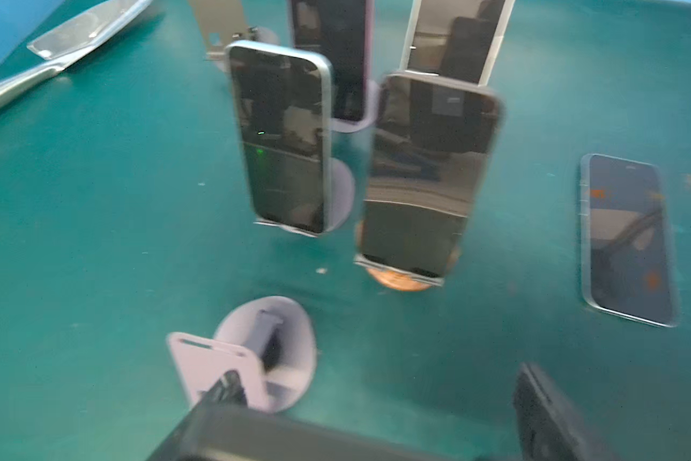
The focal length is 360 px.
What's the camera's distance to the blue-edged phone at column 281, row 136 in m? about 0.259m
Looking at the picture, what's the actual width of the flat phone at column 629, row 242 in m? about 0.077m
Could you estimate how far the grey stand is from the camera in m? about 0.398m
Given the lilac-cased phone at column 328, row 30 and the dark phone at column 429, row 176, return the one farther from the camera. the lilac-cased phone
